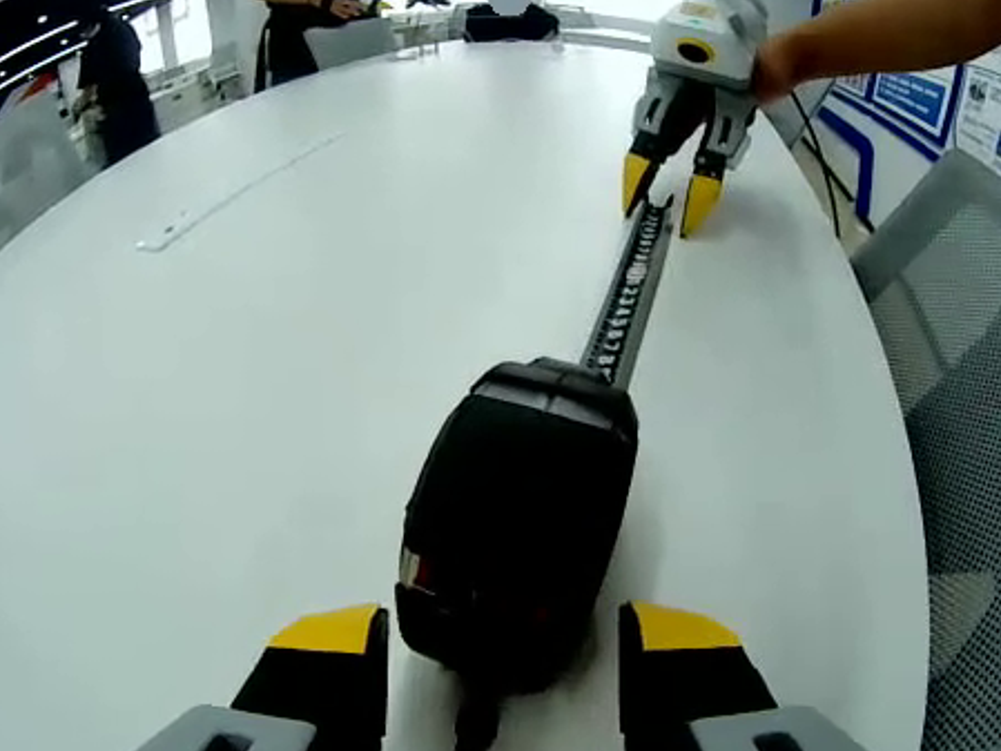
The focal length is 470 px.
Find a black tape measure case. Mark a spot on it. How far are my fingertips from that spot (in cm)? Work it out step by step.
Where the fingertips would meet: pixel (537, 613), depth ≈ 11.6 cm
Black tape measure case: pixel (516, 509), depth ≈ 8.7 cm
Forward = object depth - fingertip depth = 8.7 - 11.6 = -2.9 cm
Right of the fingertips ≈ -0.5 cm
Down from the fingertips ≈ -3.7 cm
Straight-line distance = √(forward² + right² + down²) = √((-2.9)² + (-0.5)² + (-3.7)²) = 4.7 cm
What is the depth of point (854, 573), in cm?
15.1
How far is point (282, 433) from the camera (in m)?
0.191
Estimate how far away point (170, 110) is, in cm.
240.1
